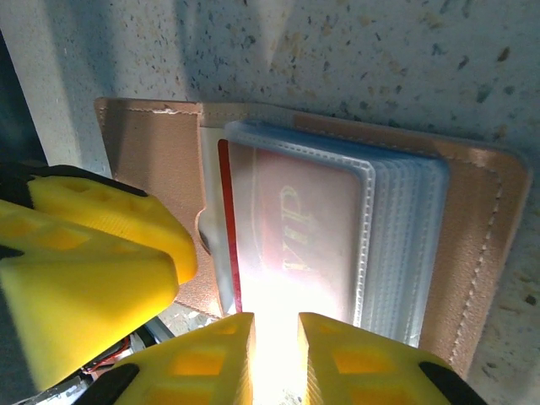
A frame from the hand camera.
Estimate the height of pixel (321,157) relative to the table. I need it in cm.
Relative to the table, the height of pixel (321,157) is 1.6 cm.
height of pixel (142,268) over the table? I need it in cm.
Relative to the table, the height of pixel (142,268) is 5.3 cm.
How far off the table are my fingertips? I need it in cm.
The fingertips are 2.9 cm off the table.
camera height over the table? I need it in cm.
The lens's height over the table is 7.5 cm.
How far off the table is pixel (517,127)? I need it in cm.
Relative to the table, the height of pixel (517,127) is 0.0 cm.
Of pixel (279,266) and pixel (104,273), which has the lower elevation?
Of pixel (279,266) and pixel (104,273), pixel (279,266) is lower.
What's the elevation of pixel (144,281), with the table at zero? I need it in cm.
Measured up from the table, pixel (144,281) is at 5.4 cm.
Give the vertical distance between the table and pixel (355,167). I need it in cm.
Pixel (355,167) is 1.6 cm above the table.
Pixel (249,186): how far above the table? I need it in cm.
Pixel (249,186) is 1.7 cm above the table.
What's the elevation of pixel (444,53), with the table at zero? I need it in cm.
Pixel (444,53) is 0.0 cm above the table.
